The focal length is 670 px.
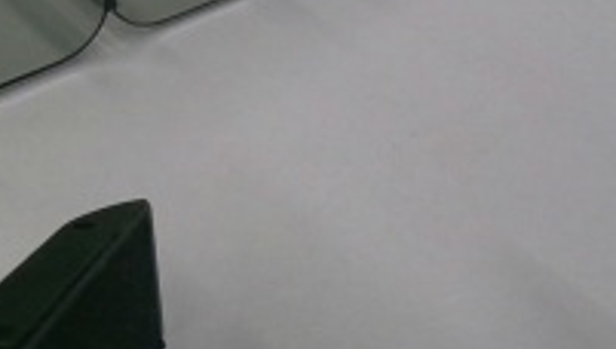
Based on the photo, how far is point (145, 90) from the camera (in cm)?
16.2

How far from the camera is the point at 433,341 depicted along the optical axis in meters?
0.128

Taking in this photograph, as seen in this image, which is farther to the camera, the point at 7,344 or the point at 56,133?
the point at 56,133

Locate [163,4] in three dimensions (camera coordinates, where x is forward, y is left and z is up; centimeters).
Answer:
(17.2, 3.6, 4.3)

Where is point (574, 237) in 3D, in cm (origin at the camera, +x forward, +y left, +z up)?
(15.1, -6.2, -1.5)

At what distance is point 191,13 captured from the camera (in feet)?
0.601

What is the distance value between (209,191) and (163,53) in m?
0.046

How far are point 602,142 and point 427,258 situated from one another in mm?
68

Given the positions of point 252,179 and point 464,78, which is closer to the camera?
point 252,179

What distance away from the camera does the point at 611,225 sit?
155 mm

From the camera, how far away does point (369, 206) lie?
14.8cm

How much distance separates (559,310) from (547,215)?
0.026m

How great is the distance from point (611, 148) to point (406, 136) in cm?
5.8

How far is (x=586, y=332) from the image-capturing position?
0.439ft

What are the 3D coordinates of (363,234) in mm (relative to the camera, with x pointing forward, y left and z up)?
(143, -12, -13)

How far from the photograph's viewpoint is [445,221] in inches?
5.82

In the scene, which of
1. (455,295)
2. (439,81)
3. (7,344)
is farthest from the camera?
(439,81)

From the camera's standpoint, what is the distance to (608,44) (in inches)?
8.11

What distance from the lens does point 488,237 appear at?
147 mm

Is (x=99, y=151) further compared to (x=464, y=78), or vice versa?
(x=464, y=78)

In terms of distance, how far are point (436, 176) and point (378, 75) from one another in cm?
3.6

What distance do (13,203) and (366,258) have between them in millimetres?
71

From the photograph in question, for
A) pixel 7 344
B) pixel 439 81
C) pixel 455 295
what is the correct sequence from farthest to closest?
pixel 439 81, pixel 455 295, pixel 7 344
